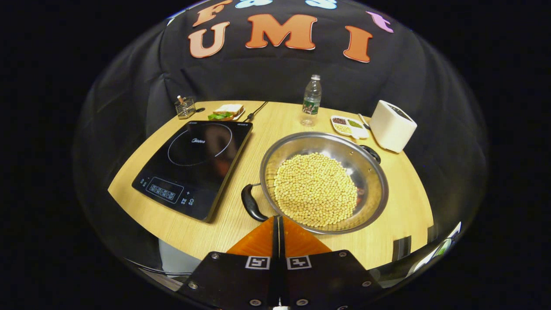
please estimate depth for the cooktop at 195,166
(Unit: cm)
29.2

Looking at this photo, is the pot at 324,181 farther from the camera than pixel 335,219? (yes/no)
Yes.

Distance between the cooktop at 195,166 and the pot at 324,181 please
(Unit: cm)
30.7

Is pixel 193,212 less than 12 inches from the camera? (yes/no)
Yes.

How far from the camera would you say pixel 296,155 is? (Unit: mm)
364

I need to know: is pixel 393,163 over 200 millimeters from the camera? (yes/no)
Yes.

